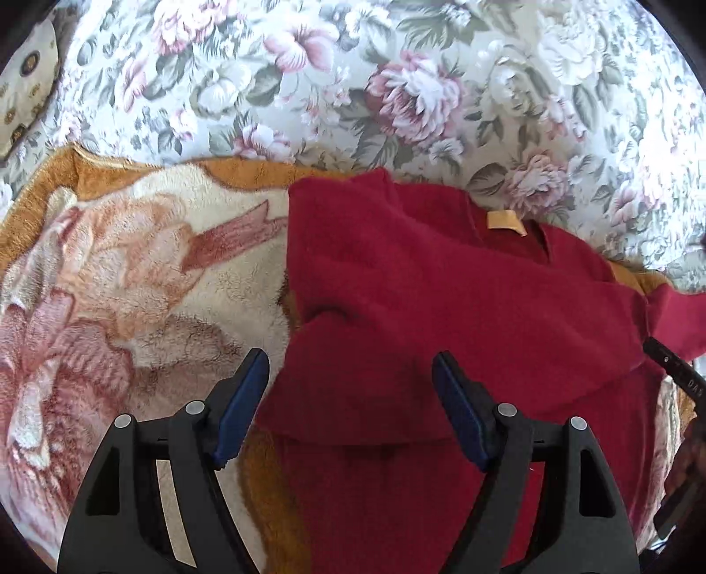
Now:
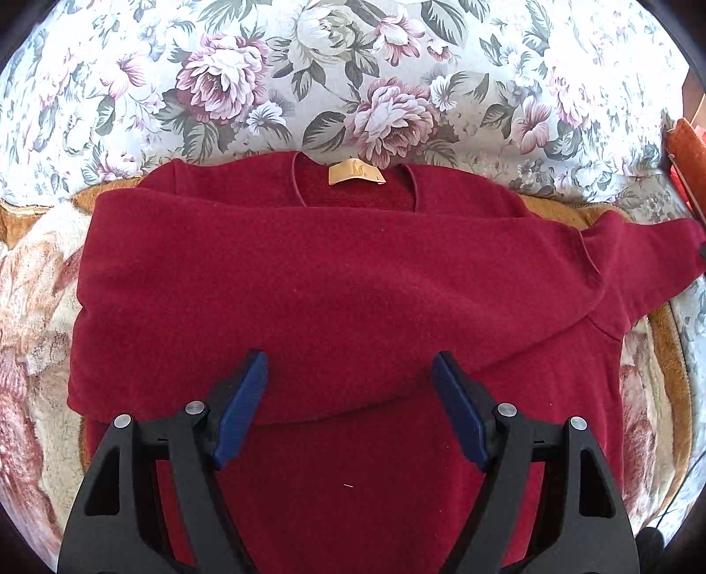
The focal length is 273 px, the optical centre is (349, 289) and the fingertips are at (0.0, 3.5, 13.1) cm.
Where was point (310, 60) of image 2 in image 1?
[496, 115]
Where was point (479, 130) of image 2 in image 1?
[589, 204]
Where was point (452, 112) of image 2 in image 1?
[577, 187]
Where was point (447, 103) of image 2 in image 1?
[576, 178]
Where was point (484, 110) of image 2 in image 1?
[596, 188]
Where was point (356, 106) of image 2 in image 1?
[517, 165]
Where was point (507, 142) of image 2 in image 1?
[604, 216]
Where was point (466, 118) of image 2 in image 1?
[584, 192]
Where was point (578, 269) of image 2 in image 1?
[640, 327]
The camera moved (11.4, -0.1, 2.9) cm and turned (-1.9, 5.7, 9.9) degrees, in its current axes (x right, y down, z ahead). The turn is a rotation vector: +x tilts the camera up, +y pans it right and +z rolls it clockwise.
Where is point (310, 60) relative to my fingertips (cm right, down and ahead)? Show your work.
Same point in image 1: (496, 115)
Lens distortion: too large to triangulate
Depth by eye ≈ 15.7 cm
Right of the camera ≈ -3.1 cm
Down from the camera ≈ -18.0 cm
From the fingertips = (right, down, depth) − fingertips = (-3.1, -18.0, 15.7) − (0.0, 3.5, 13.1) = (-3.1, -21.5, 2.6) cm
Would the fingertips close on that exact spot? no
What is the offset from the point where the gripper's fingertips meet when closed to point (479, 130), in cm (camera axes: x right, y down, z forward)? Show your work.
Same point in image 1: (589, 204)
Lens distortion: too large to triangulate
Depth by eye ≈ 20.7 cm
Right of the camera ≈ 12.4 cm
Down from the camera ≈ -15.2 cm
From the fingertips = (right, down, depth) − fingertips = (12.4, -15.2, 20.7) − (0.0, 3.5, 13.1) = (12.4, -18.7, 7.6) cm
Would the fingertips close on that exact spot? no
